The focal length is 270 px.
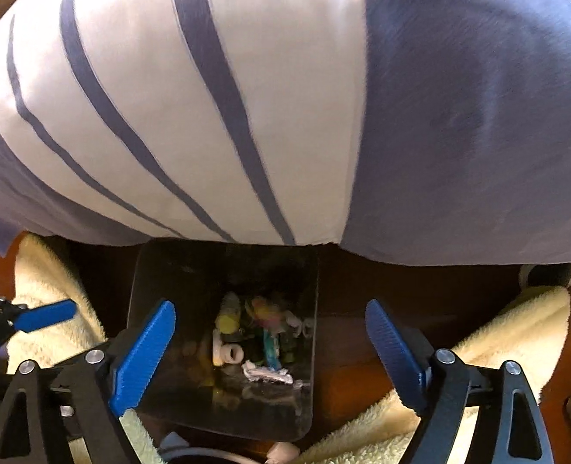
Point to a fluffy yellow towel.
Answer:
(487, 346)

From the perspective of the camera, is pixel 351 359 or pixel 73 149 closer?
pixel 73 149

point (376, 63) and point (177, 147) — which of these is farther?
point (177, 147)

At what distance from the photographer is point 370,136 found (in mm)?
90

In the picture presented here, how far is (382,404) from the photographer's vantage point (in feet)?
0.79

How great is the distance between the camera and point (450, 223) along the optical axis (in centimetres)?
13.9

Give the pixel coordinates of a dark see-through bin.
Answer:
(164, 276)

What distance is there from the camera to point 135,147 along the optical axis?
10.7 cm

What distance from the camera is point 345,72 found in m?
0.07

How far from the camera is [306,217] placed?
0.556ft

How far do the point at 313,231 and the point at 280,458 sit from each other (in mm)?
381

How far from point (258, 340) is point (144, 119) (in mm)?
386

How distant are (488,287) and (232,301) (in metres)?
0.45

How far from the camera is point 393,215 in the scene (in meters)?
0.14

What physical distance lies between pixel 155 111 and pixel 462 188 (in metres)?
0.14

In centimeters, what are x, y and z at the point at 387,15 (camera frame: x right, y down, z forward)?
(2.8, -5.7, 5.0)

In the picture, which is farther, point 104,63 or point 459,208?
point 459,208

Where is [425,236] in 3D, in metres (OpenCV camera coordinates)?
(0.094, 0.003, 0.163)

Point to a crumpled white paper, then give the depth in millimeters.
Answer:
(269, 374), 376 millimeters

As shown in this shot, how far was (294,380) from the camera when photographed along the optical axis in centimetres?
36.1
